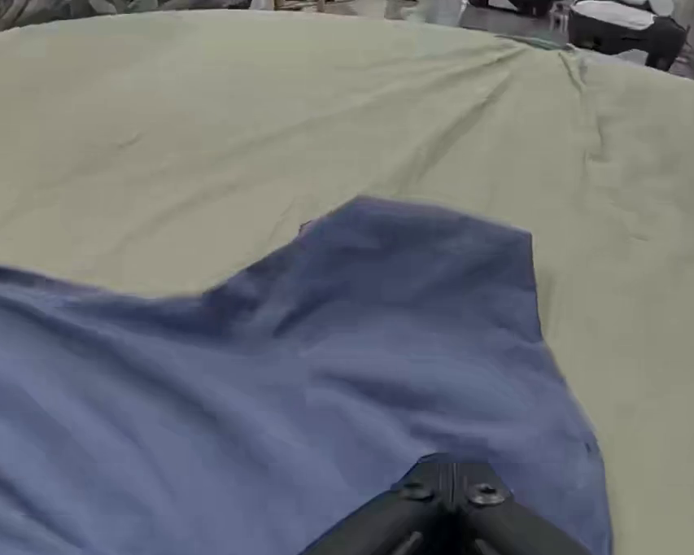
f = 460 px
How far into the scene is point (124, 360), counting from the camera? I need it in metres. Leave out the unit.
0.258

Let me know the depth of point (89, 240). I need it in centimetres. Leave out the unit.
33.8

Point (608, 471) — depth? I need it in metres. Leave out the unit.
0.201

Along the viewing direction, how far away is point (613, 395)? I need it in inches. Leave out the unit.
9.1

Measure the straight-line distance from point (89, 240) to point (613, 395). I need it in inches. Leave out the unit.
15.2

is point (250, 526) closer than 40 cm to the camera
yes

